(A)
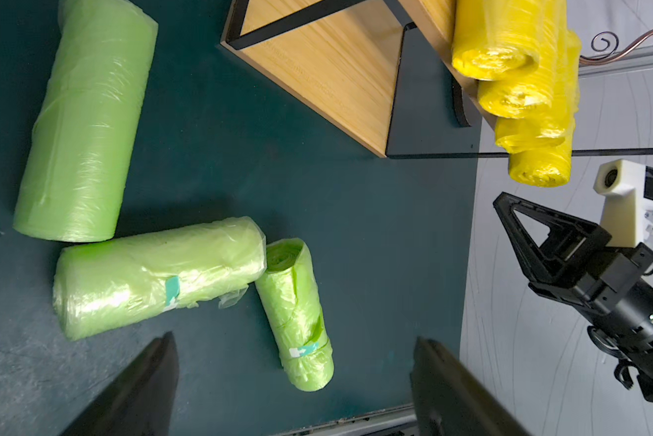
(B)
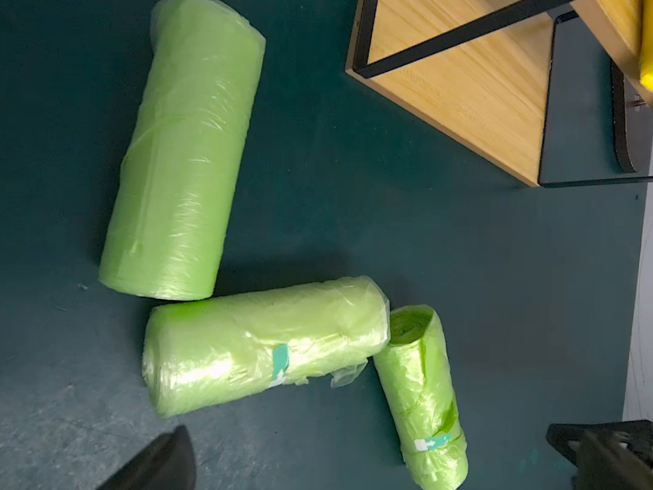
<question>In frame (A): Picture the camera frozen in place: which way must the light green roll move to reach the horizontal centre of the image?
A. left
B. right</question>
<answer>B</answer>
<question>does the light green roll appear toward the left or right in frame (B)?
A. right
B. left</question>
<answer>B</answer>
